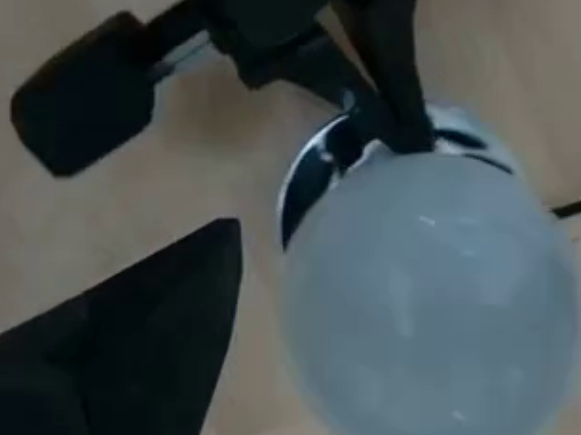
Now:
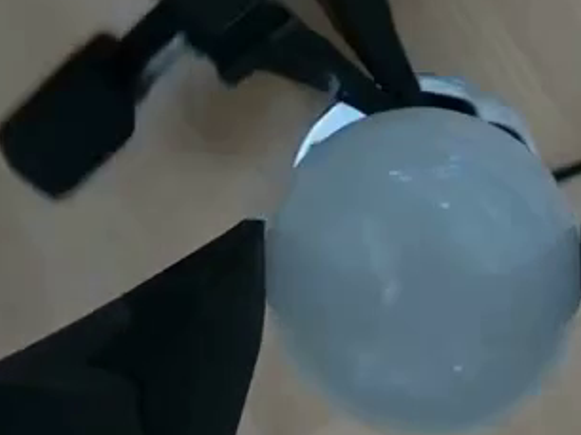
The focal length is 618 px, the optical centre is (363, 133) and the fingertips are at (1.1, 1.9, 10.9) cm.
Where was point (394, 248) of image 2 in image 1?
[414, 283]
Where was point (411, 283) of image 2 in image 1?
[426, 318]
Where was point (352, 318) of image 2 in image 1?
[360, 346]
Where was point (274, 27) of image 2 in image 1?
[303, 42]
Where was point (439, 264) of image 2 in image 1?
[455, 304]
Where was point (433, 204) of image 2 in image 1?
[456, 251]
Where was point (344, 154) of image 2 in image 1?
[370, 195]
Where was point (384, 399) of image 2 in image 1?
[385, 422]
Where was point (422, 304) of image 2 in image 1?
[434, 339]
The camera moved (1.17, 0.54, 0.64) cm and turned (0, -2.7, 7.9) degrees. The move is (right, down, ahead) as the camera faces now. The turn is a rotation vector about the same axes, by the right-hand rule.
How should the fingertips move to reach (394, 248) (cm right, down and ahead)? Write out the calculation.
In image 1: (414, 283)
Lens distortion: small
Without the rotation = (414, 283) rotated by (0, 2.7, -7.9) degrees = (464, 273)
Parallax in x = 464 − 394 = 70 px
Pixels from centre = 464 − 363 = 101 px
Depth = (focal length × move right − pixels from centre × move ahead) / parallax = (618 × 1.17 − 101 × 0.64) / 70 = (723.06 − 64.64) / 70 = 658.42 / 70 = 9.4 cm
Right of the camera = (x − centre x) × depth / focal length = (394 − 363) × 9.4 / 618 = 0.5 cm
Down from the camera = (y − centre y) × depth / focal length = (248 − 133) × 9.4 / 618 = 1.7 cm
Offset = (right, down, depth) − fingertips = (0.5, 1.7, 9.4) − (1.1, 1.9, 10.9) = (-0.6, -0.2, -1.5) cm
Between the fingers? yes
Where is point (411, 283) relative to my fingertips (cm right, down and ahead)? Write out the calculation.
In image 1: (426, 318)
Lens distortion: small
Without the rotation = (426, 318) rotated by (0, 2.7, -7.9) degrees = (481, 307)
Parallax in x = 481 − 411 = 70 px
Pixels from centre = 481 − 363 = 118 px
Depth = (focal length × move right − pixels from centre × move ahead) / parallax = (618 × 1.17 − 118 × 0.64) / 70 = (723.06 − 75.52) / 70 = 647.54 / 70 = 9.3 cm
Right of the camera = (x − centre x) × depth / focal length = (411 − 363) × 9.3 / 618 = 0.7 cm
Down from the camera = (y − centre y) × depth / focal length = (283 − 133) × 9.3 / 618 = 2.3 cm
Offset = (right, down, depth) − fingertips = (0.7, 2.3, 9.3) − (1.1, 1.9, 10.9) = (-0.4, 0.4, -1.6) cm
Between the fingers? yes
